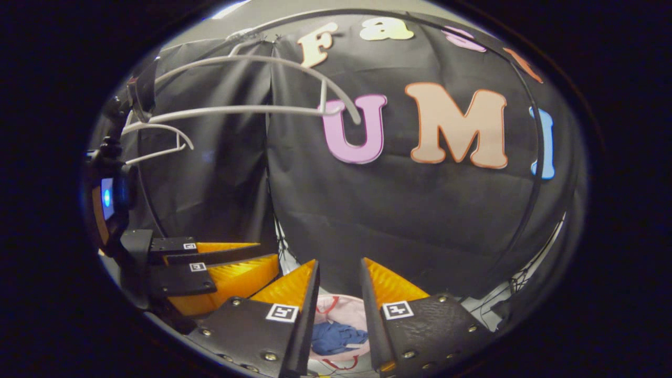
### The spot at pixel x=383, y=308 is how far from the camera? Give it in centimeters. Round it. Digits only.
6

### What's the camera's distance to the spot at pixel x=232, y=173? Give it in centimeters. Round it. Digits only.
62

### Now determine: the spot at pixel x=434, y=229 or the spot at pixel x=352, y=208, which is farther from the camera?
spot at pixel x=352, y=208

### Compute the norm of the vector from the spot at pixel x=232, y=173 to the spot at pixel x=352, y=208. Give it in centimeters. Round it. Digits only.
55

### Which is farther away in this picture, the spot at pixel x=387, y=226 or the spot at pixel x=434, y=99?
spot at pixel x=387, y=226

